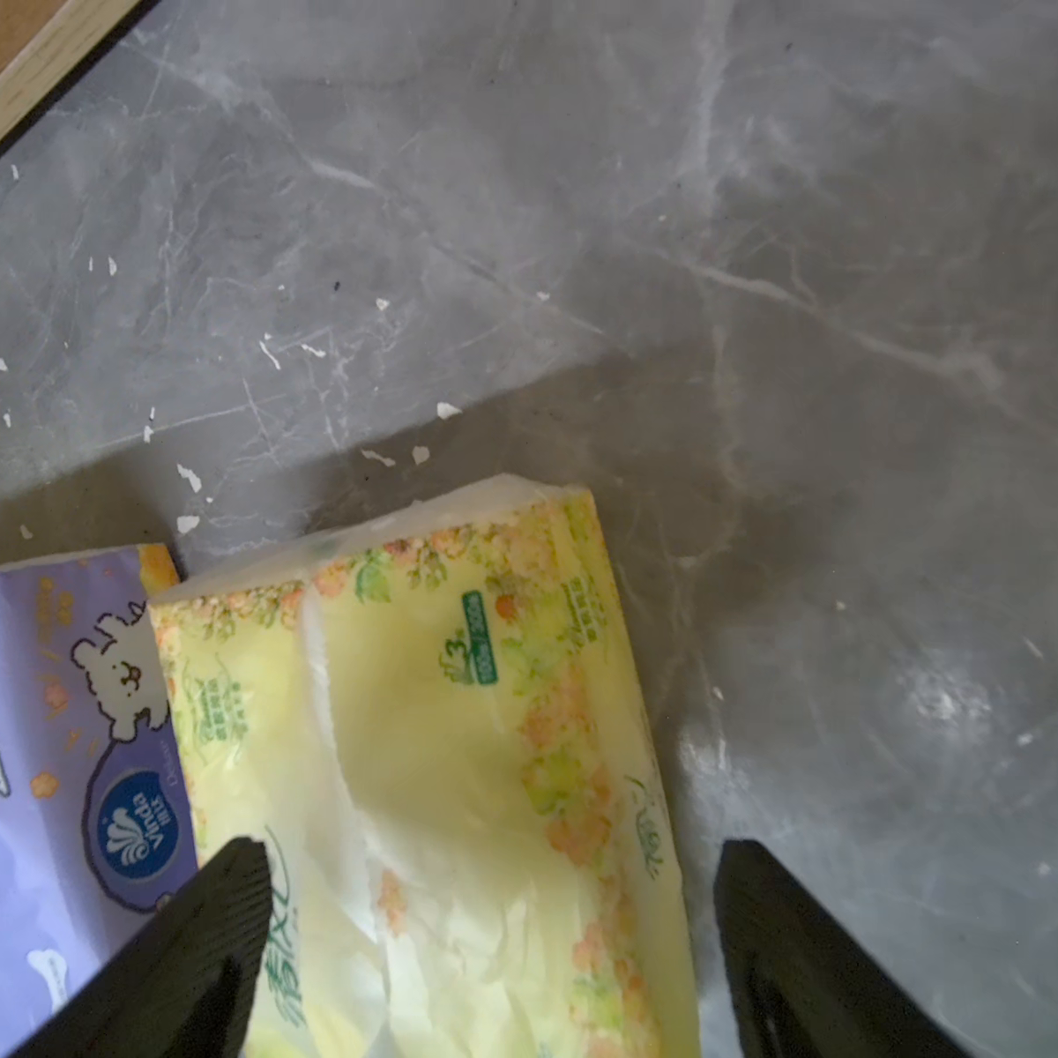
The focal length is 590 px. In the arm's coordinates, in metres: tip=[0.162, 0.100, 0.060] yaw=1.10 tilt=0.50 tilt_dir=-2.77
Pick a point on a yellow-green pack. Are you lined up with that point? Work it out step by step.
Yellow-green pack: pixel (443, 733)
Spot straight below the gripper: (486, 871)
Gap right in the image ~ -0.009 m
Gap up in the image ~ 0.019 m
Image right, in the arm's axes = (cos(yaw), sin(yaw)) = (cos(1.10), sin(1.10)) = (0.454, 0.891)
Image up, in the arm's axes = (-sin(yaw), cos(yaw)) = (-0.891, 0.454)
Move = gap right * image right + gap up * image up = -0.009 * (0.454, 0.891) + 0.019 * (-0.891, 0.454) = (-0.021, 0.001) m
Goal = tip + move = (0.162, 0.100) + (-0.021, 0.001) = (0.141, 0.101) m
Length of the move = sqrt((-0.021)**2 + 0.001**2) = 0.021 m
Lined up (within 0.02 m)? 0.021 >= 0.02, so no
